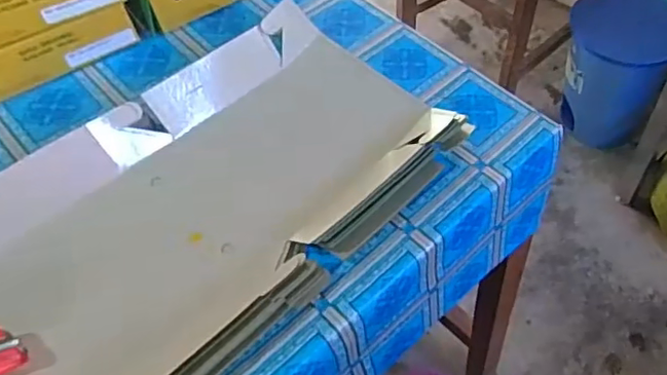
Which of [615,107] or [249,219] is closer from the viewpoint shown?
[249,219]

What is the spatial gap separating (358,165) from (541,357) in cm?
75.0

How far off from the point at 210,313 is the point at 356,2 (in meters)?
0.38

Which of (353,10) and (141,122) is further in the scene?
(353,10)

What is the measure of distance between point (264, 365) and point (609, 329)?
0.92 m

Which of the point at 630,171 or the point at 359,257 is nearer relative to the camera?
the point at 359,257

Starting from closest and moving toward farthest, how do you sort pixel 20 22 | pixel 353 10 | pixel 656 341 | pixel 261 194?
pixel 261 194, pixel 20 22, pixel 353 10, pixel 656 341

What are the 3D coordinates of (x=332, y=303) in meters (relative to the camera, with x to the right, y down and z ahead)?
(0.003, 0.089, 0.465)

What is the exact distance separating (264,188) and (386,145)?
0.11 meters

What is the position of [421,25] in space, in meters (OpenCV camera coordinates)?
(0.266, -0.486, 1.701)

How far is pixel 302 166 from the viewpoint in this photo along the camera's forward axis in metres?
0.54

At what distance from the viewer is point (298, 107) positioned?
1.815 feet

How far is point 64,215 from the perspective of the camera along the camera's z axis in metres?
0.53

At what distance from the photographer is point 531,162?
52.8cm

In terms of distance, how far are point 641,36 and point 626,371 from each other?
28.35 inches

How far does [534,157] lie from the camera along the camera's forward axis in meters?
0.53

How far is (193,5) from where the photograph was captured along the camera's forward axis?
26.18 inches

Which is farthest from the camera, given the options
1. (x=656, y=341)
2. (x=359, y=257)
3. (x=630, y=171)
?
(x=630, y=171)

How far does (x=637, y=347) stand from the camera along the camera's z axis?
1.08 meters

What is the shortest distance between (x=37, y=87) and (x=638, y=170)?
109.3 cm

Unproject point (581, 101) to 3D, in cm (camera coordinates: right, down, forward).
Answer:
(60.3, -21.0, 132.2)

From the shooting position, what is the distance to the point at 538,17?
167.6cm

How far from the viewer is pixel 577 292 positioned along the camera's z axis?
116.6 cm
